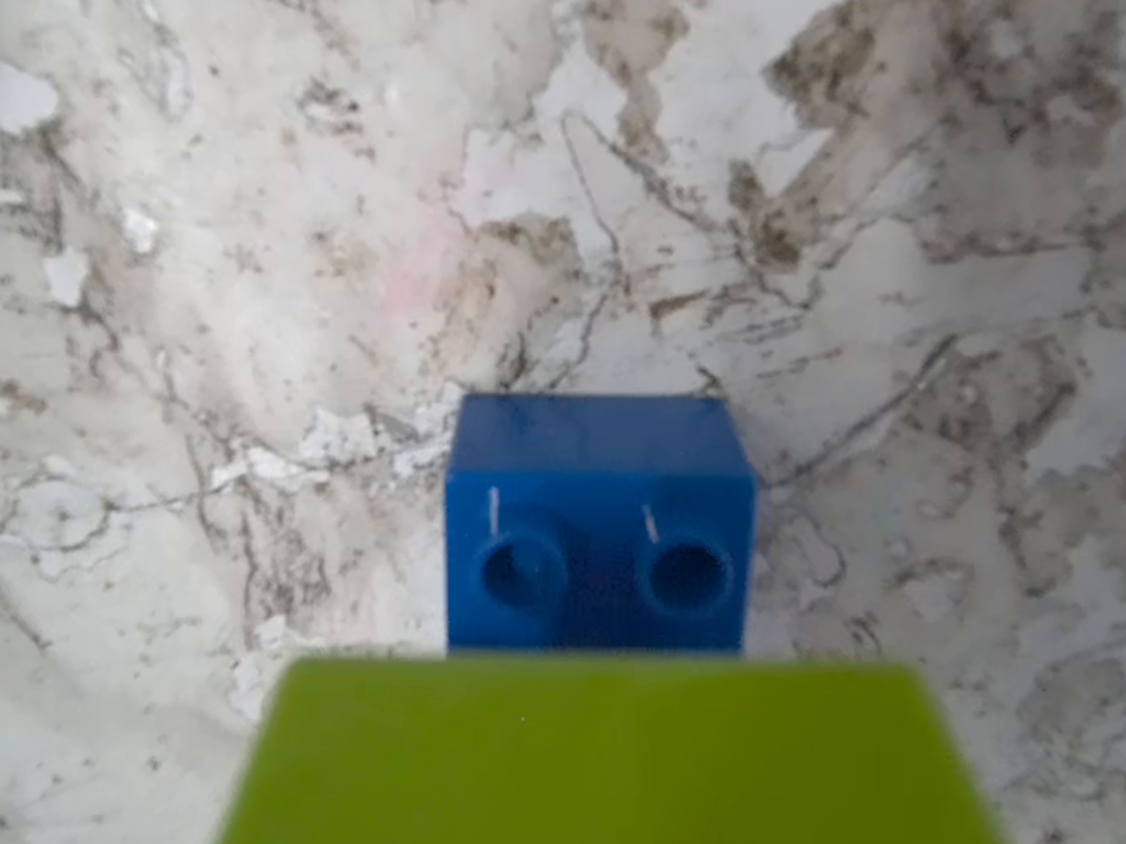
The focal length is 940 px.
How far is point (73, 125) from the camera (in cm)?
10.1
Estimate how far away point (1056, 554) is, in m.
0.119
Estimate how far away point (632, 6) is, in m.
0.098
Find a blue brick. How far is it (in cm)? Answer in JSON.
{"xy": [595, 491], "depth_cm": 9.5}
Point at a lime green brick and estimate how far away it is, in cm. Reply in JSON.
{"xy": [493, 829], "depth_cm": 5.3}
